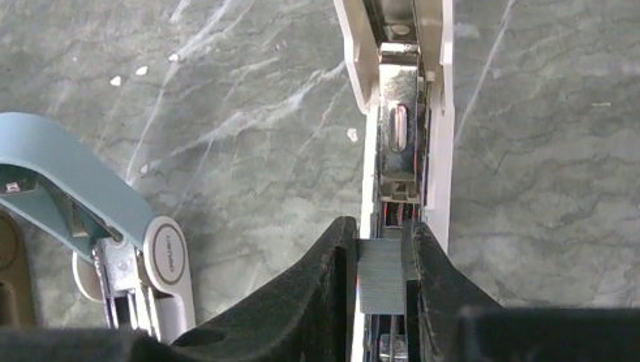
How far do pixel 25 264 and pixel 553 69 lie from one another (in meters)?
0.206

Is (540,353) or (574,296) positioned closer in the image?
(540,353)

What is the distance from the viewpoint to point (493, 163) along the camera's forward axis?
189 millimetres

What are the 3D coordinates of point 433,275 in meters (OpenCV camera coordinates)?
(0.021, 0.017, 0.103)

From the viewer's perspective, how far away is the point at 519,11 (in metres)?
0.189

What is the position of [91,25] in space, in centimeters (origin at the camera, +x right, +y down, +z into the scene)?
(-8.6, -6.0, 22.9)

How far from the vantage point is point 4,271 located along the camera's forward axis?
0.722ft

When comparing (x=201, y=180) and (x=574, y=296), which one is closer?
(x=574, y=296)

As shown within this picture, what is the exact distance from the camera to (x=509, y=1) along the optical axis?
19.0cm

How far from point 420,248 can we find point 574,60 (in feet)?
0.351

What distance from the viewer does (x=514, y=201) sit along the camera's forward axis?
0.613 ft

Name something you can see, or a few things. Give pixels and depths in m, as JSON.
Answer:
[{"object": "white stapler", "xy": [394, 52], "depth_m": 0.140}, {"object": "short grey strip", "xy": [382, 276], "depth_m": 0.158}]

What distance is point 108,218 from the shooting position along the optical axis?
0.177 metres

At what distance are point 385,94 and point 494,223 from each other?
6.9 cm

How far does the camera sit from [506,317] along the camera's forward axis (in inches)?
1.34

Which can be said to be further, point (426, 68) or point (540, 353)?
point (426, 68)

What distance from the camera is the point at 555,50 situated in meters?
0.185

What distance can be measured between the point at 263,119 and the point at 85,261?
2.97 inches
